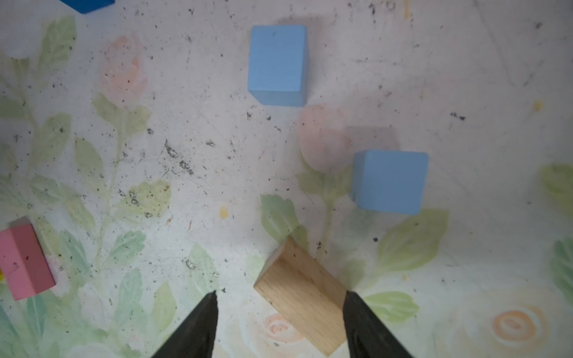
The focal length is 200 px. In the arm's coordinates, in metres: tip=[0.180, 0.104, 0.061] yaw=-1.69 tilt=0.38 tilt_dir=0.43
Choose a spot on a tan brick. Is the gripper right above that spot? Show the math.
Tan brick: at (302, 300)
Going straight down, the gripper lands at: (288, 271)
Gap right in the image ≈ 0.008 m
Gap up in the image ≈ -0.017 m
Image right, in the arm's axes = (cos(yaw), sin(yaw)) = (cos(-1.69), sin(-1.69)) = (-0.119, -0.993)
Image up, in the arm's axes = (-sin(yaw), cos(yaw)) = (0.993, -0.119)
Move = gap right * image right + gap up * image up = 0.008 * (-0.119, -0.993) + (-0.017) * (0.993, -0.119) = (-0.018, -0.006) m
Goal = tip + move = (0.180, 0.104) + (-0.018, -0.006) = (0.162, 0.098) m
Length of the move = sqrt((-0.018)^2 + (-0.006)^2) = 0.019 m
Lined up (within 0.02 m)? 0.019 < 0.02, so yes
